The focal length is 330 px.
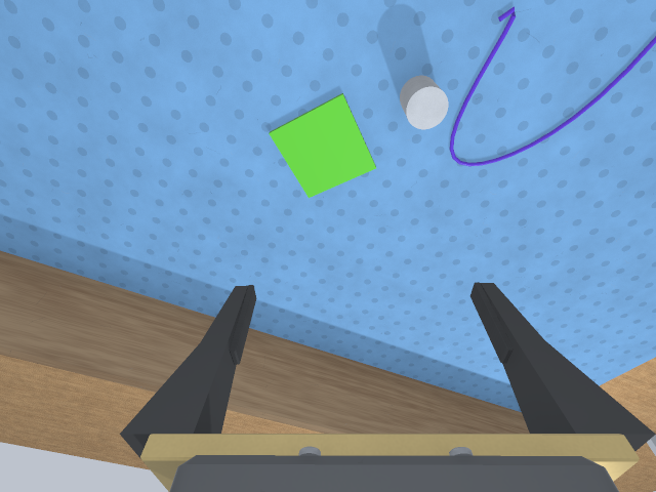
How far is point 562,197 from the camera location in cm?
43.4

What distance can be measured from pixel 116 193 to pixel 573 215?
0.619 m

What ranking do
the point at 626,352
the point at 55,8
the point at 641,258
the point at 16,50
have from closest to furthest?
the point at 55,8 < the point at 16,50 < the point at 641,258 < the point at 626,352

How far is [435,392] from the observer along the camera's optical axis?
2.347 feet

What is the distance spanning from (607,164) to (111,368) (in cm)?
70.7

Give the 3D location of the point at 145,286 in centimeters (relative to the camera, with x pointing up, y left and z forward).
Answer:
(-6.8, 30.9, 56.4)

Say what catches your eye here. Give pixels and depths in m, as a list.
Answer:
- tile (324, 147): 0.396 m
- cylinder (423, 103): 0.322 m

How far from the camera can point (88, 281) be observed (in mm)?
552

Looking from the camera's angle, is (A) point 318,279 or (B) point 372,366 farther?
(B) point 372,366

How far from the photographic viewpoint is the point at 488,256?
50.0 centimetres

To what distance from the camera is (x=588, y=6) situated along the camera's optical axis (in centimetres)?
31.0

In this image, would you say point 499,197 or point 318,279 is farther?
point 318,279

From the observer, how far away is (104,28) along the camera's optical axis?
33.4 cm

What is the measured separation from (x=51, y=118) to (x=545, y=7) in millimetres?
539

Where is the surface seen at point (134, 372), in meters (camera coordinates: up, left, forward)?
(-0.184, 0.281, 0.486)

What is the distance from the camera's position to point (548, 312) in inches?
22.47

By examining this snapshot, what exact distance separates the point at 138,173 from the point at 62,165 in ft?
0.320

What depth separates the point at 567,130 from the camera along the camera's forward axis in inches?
15.00
